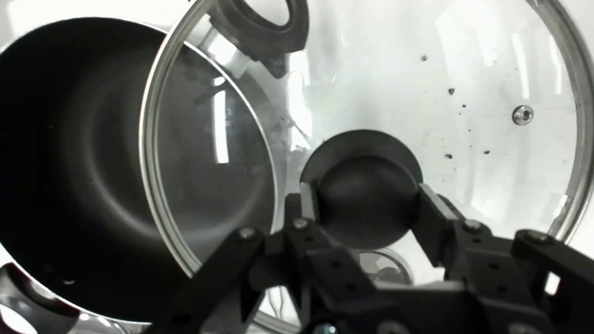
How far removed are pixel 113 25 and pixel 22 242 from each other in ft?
0.686

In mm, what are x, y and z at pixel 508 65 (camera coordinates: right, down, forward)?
(185, -89, 304)

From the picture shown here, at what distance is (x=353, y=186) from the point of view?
0.151 metres

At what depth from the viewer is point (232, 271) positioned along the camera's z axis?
9.9 centimetres

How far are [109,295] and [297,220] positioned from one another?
0.276 meters

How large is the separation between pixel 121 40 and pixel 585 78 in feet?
1.062

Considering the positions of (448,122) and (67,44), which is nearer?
(67,44)

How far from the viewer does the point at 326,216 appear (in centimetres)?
15.4

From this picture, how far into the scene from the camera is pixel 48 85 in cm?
31.2

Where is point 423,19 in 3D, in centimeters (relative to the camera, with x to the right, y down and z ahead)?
(11.0, -12.7, 30.0)

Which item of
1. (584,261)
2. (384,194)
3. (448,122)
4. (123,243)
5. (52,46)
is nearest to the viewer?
(584,261)

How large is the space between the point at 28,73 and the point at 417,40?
1.080ft

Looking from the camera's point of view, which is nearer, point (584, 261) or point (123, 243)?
point (584, 261)

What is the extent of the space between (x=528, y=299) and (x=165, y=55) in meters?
0.186

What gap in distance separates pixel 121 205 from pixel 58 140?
3.49 inches

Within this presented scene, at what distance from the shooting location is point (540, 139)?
0.318 m

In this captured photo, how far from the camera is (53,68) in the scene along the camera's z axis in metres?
0.302

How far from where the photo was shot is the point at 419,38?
0.305 metres

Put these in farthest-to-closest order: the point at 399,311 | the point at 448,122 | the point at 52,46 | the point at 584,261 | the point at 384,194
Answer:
1. the point at 448,122
2. the point at 52,46
3. the point at 384,194
4. the point at 584,261
5. the point at 399,311

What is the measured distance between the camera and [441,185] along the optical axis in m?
0.339

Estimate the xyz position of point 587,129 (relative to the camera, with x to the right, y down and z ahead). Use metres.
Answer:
(0.147, -0.019, 0.175)

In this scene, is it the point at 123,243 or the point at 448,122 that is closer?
the point at 448,122

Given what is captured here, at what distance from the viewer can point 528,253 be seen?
0.375 ft
